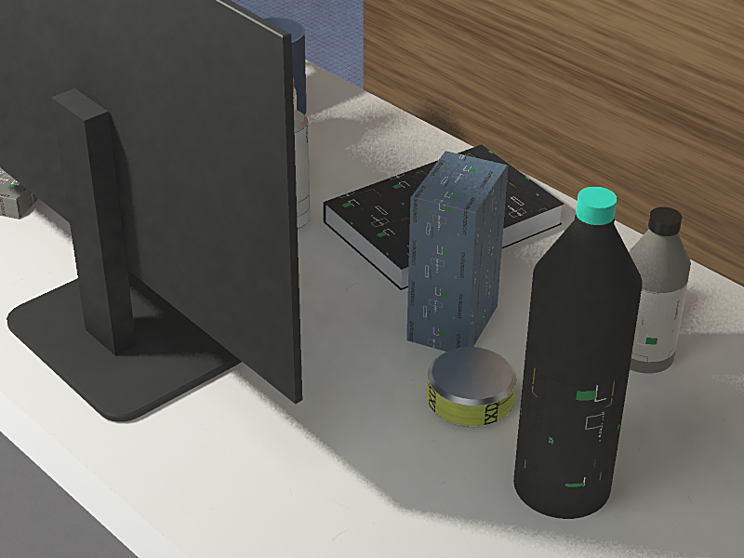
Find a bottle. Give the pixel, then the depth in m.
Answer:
[659,291], 1.341 m

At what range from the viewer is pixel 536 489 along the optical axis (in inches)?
48.73

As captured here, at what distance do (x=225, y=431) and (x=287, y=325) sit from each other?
210mm

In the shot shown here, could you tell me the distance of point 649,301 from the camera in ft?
4.431

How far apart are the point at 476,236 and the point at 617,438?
9.53 inches

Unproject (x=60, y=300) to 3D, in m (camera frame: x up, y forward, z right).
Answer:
(-0.023, 1.474, -0.325)

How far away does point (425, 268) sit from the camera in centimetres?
137.7

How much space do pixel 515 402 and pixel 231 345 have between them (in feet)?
0.961

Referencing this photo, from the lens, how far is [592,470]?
1213 mm

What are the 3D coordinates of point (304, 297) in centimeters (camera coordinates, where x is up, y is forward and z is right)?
(-1.9, 149.8, -7.2)

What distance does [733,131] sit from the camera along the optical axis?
5.515 ft

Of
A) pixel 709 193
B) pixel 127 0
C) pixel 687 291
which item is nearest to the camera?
pixel 127 0

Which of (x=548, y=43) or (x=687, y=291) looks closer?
(x=687, y=291)

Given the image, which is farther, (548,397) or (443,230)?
(443,230)

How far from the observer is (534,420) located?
1.198 m

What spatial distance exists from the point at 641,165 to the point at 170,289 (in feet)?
2.461

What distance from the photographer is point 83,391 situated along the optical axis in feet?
4.465

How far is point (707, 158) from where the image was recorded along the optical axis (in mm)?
1728
